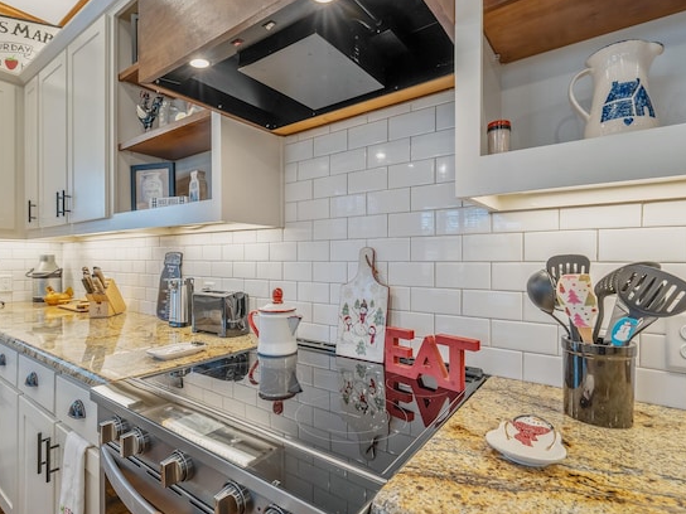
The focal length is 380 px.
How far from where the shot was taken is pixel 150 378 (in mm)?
999

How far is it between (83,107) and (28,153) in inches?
35.2

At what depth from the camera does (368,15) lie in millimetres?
812

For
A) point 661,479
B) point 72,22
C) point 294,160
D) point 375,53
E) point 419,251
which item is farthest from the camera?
point 72,22

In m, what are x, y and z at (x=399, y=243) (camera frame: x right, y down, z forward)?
(0.17, -0.04, 1.17)

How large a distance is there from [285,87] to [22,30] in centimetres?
268

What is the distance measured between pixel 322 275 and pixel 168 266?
37.8 inches

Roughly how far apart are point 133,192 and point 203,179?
478 millimetres

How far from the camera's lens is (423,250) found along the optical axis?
113 cm

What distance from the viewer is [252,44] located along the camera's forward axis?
2.93 ft

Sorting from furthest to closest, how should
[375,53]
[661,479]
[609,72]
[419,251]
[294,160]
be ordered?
[294,160], [419,251], [375,53], [609,72], [661,479]

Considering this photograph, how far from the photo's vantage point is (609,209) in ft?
2.88

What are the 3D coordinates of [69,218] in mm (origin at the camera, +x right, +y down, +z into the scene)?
(-1406, -199, 1876)

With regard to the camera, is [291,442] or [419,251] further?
[419,251]

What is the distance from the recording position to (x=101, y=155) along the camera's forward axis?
1.66m

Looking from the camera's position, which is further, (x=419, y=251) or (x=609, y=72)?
(x=419, y=251)

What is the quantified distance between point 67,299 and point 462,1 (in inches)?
106

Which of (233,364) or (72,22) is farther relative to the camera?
(72,22)

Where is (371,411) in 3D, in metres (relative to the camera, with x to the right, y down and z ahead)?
(0.06, 0.33, 0.83)

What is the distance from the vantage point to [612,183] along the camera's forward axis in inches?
24.8

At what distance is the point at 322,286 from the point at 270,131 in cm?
61

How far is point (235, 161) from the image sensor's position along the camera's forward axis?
1.28 m

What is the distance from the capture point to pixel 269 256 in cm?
149
